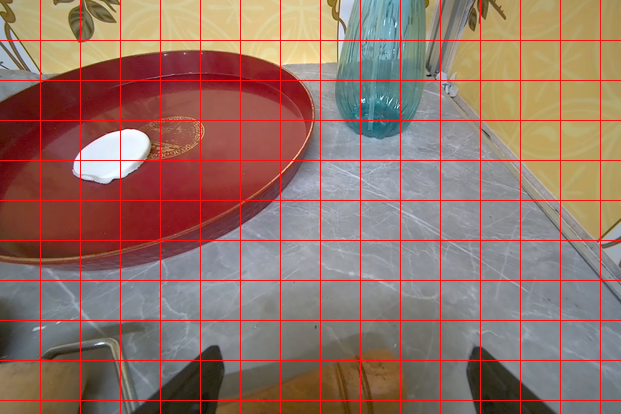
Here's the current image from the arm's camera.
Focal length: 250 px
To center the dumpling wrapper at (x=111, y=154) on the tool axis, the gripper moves 0.214 m left and 0.030 m up.
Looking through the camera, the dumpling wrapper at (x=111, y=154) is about 0.234 m away.
